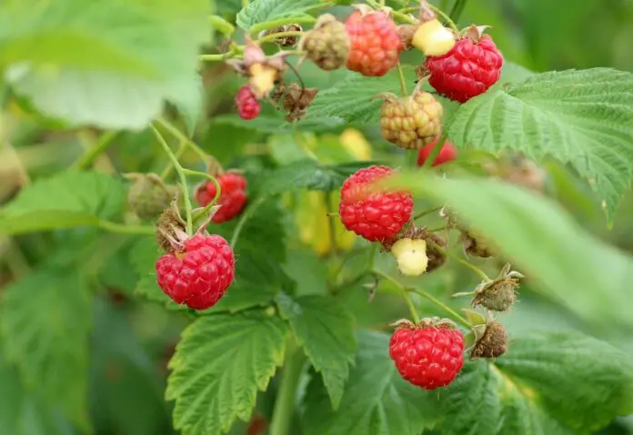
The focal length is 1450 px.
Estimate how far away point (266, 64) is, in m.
0.333
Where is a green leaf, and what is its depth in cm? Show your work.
Position in the image: (308, 176)
Endpoints: (262, 183), (373, 163)
Span in the image = √((373 - 262)² + (183 - 163)²) = 113 px
Physical span ≈ 3.1 cm
Depth = focal length · physical span / span in the image = 1450 · 3.1 / 113 = 39.8 cm
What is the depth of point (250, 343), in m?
0.390
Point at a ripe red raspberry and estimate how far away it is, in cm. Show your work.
Position in the image: (466, 69)
Endpoints: (431, 85), (500, 53)
Span in the image = √((500 - 431)² + (85 - 53)²) = 76 px
Physical span ≈ 1.8 cm
Depth = focal length · physical span / span in the image = 1450 · 1.8 / 76 = 34.3 cm
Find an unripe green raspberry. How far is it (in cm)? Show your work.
Position in the image: (410, 120)
Endpoints: (380, 125), (442, 113)
Span in the image = √((442 - 380)² + (125 - 113)²) = 63 px
Physical span ≈ 1.5 cm
Depth = focal length · physical span / span in the image = 1450 · 1.5 / 63 = 34.5 cm
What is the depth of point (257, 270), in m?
0.409
